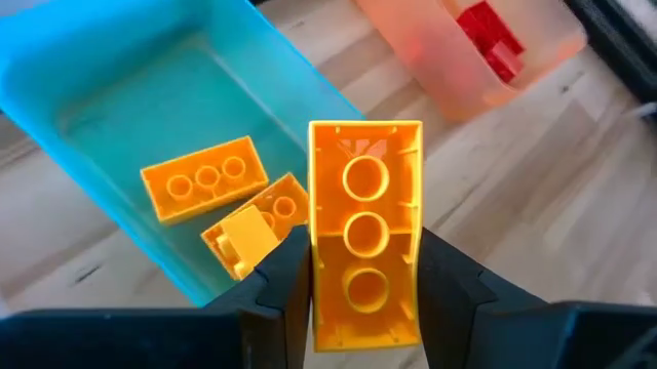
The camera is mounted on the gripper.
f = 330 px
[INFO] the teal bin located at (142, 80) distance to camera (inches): 8.8
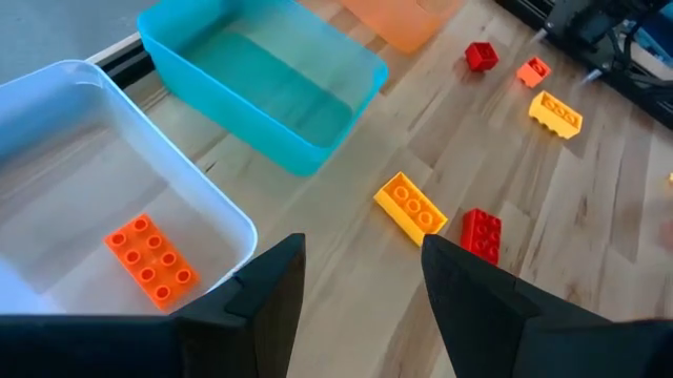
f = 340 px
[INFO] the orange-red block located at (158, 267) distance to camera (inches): 9.2
